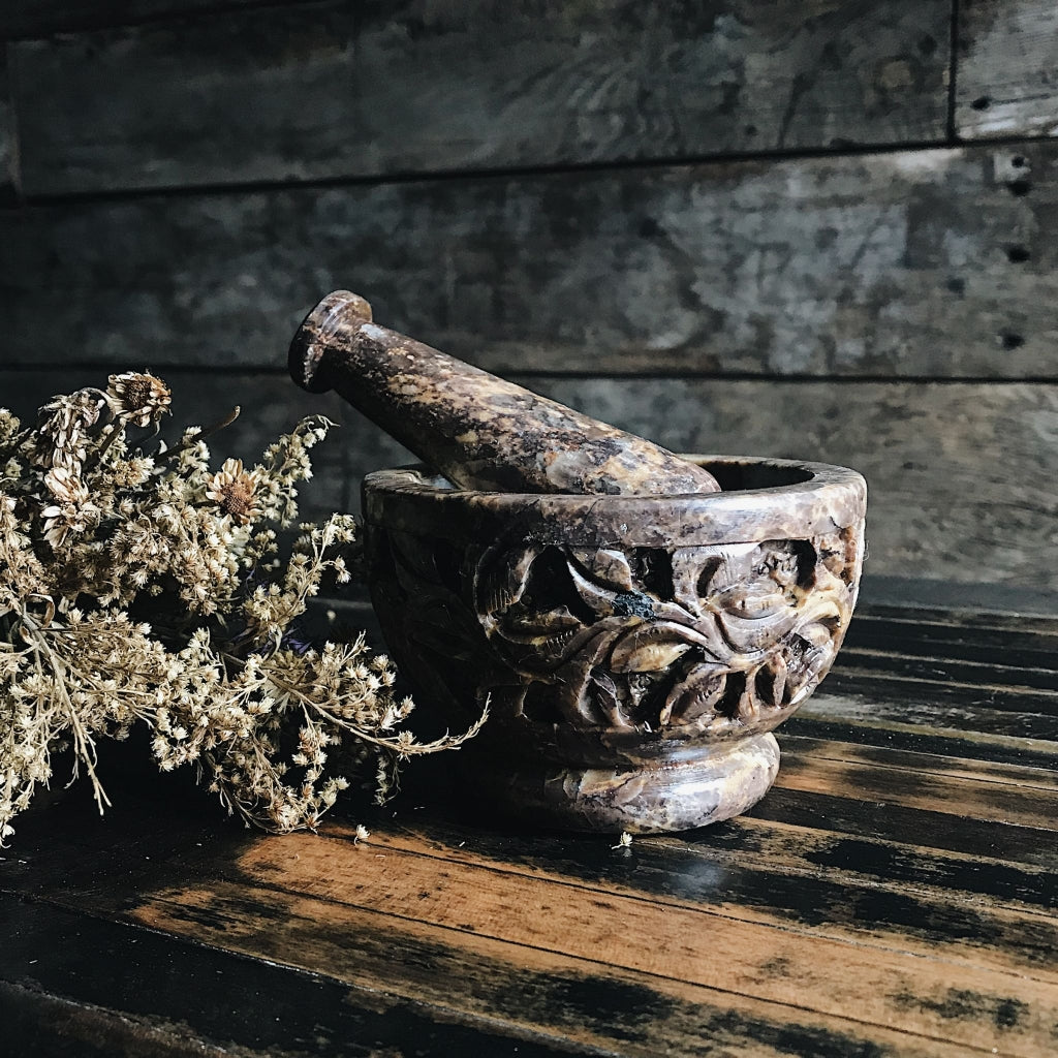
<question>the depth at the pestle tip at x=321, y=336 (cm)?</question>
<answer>40.0 cm.</answer>
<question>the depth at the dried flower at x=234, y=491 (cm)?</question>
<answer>35.9 cm.</answer>
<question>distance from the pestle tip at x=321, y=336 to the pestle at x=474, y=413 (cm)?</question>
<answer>4.6 cm.</answer>
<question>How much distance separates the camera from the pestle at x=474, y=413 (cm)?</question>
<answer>37.8 cm.</answer>
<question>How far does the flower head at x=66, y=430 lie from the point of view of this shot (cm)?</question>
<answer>33.7 cm.</answer>
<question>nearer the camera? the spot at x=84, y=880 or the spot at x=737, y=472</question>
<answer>The spot at x=84, y=880.</answer>
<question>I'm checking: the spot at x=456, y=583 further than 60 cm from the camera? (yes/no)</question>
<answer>No.</answer>
